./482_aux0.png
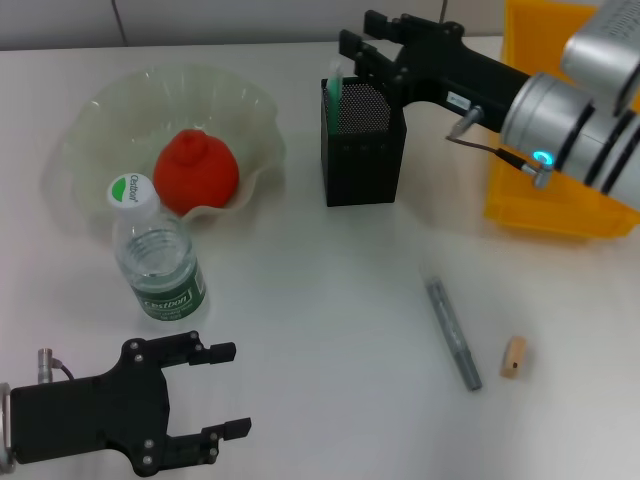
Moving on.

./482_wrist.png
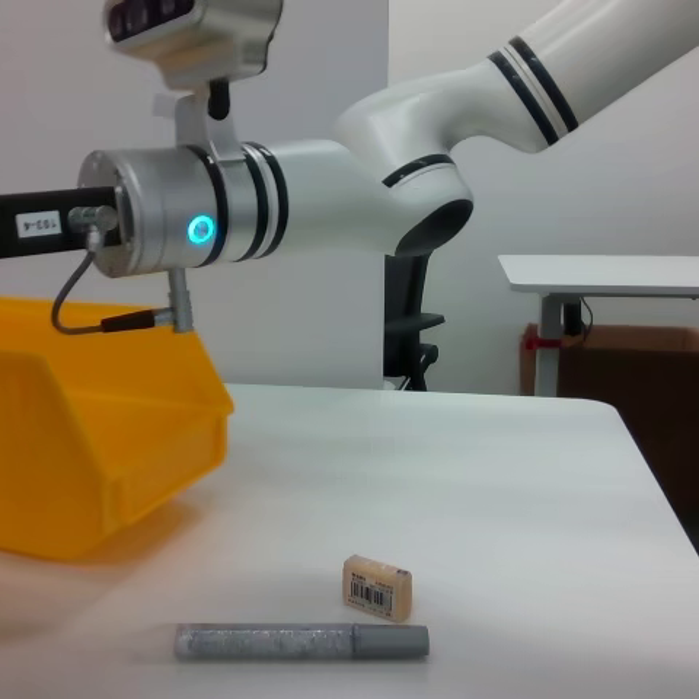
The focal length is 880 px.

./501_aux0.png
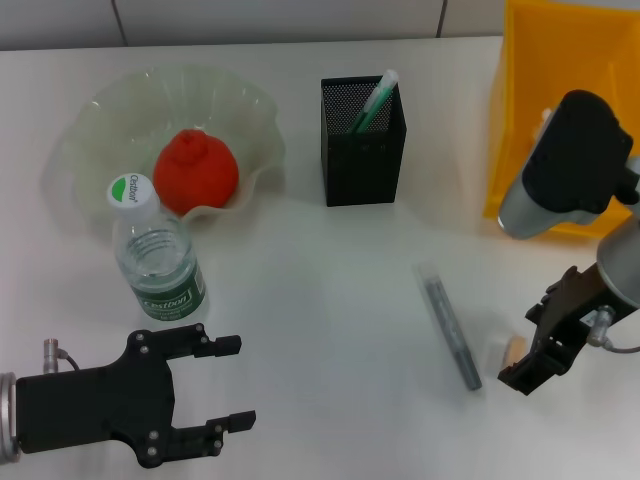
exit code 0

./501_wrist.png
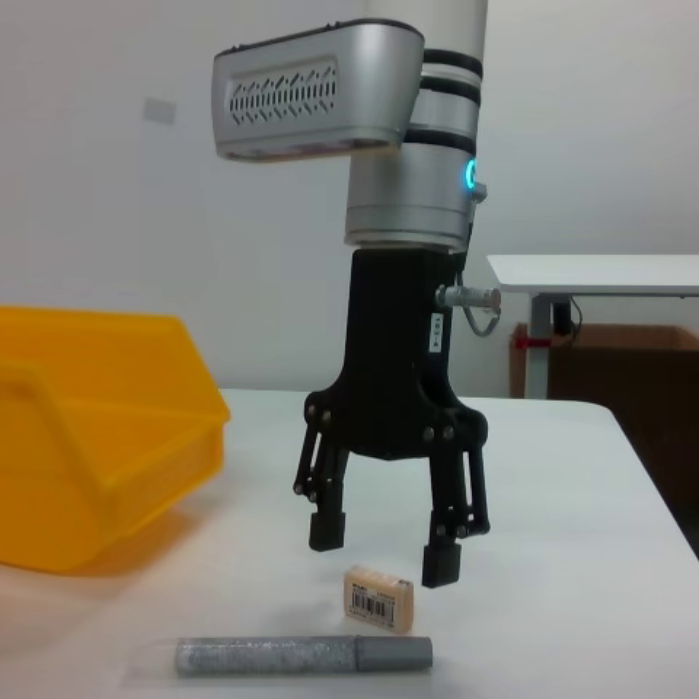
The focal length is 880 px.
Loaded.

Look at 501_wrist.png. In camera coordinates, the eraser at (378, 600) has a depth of 41.5 centimeters.
